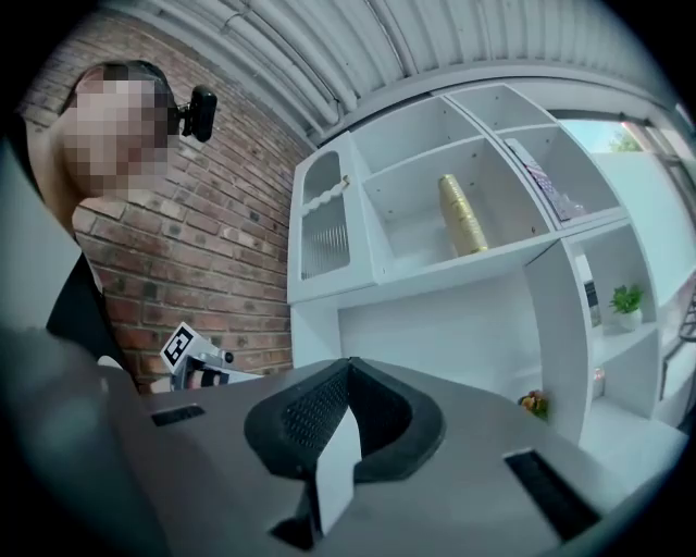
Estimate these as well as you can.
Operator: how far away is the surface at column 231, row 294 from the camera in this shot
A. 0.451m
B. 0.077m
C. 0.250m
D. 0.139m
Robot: A.
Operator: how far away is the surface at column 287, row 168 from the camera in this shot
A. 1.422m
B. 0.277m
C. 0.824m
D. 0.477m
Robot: C.
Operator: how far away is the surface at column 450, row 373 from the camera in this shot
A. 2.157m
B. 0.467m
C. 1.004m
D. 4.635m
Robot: B.
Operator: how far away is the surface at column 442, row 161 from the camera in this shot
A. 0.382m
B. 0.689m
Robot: A.
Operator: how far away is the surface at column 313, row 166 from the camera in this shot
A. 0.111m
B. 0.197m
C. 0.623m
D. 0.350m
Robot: C.
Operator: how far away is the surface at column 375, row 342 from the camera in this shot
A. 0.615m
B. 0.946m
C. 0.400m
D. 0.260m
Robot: A.
